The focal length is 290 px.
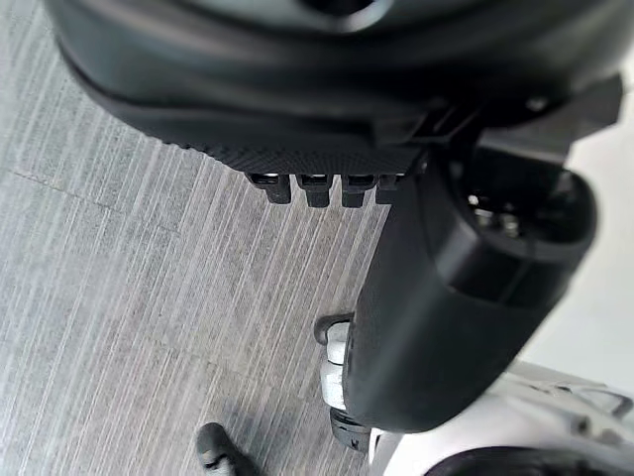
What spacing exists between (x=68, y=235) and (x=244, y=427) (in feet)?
1.749

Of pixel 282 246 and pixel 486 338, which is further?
pixel 282 246

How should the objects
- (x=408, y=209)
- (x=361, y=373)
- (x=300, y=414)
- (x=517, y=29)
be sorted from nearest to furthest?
1. (x=517, y=29)
2. (x=408, y=209)
3. (x=361, y=373)
4. (x=300, y=414)

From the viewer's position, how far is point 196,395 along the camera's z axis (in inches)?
23.61

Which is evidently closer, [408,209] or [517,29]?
[517,29]

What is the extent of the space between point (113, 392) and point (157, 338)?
14.3 centimetres

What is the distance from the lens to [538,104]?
1.94 inches

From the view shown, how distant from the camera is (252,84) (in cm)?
4.7

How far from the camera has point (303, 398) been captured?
59.5 cm

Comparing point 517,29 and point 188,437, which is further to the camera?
point 188,437

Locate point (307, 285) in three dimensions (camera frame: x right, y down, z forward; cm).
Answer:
(-4.8, 6.2, 59.4)

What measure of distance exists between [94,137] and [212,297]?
411 millimetres

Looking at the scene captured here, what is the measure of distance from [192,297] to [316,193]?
55.8 cm

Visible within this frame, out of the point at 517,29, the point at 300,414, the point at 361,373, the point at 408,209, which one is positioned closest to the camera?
the point at 517,29

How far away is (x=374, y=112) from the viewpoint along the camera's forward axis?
1.96 inches

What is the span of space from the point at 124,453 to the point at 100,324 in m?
0.270

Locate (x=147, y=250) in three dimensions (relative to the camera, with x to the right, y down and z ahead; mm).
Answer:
(-376, -9, 602)

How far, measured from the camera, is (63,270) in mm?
603

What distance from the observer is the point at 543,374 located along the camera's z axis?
0.144 meters

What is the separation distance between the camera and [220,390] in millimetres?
599

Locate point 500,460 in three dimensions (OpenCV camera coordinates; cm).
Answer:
(6.1, 7.4, 10.6)

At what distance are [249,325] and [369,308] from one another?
56.4cm

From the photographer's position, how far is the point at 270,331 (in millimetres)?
596
